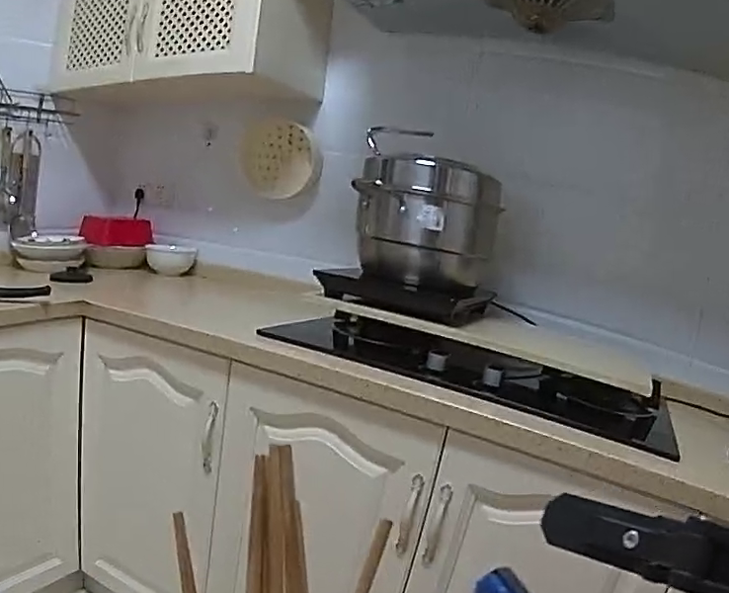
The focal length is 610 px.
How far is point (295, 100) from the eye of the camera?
158.4 cm

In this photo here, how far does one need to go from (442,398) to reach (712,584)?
0.77 metres

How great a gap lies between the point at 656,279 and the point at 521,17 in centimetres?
61.7

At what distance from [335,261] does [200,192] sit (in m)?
0.49

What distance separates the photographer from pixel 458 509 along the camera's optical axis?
0.88m

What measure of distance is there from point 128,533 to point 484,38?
143.8cm

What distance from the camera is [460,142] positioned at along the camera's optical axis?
1.44 meters

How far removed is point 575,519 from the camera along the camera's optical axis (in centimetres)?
18.6

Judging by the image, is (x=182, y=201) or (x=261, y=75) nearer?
(x=261, y=75)

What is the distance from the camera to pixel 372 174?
114.2cm

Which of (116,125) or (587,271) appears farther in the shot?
(116,125)

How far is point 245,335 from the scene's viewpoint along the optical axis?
1.08 m

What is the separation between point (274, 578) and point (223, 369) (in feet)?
2.85

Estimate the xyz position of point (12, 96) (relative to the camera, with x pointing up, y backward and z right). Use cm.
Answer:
(62.6, -148.2, -96.2)

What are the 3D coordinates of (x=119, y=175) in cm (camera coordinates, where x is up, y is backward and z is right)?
(42.8, -189.4, -79.2)

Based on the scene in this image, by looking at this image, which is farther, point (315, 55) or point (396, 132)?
point (315, 55)

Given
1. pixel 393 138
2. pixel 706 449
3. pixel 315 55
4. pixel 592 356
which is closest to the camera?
pixel 706 449

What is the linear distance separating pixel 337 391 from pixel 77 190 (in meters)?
1.28

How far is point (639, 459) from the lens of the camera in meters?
0.79

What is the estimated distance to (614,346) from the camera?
1310 millimetres

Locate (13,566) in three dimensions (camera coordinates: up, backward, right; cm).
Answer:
(-59.0, -109.4, -77.4)

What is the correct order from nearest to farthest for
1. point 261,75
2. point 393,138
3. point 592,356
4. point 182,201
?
1. point 592,356
2. point 393,138
3. point 261,75
4. point 182,201

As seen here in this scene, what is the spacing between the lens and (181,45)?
137.2 cm
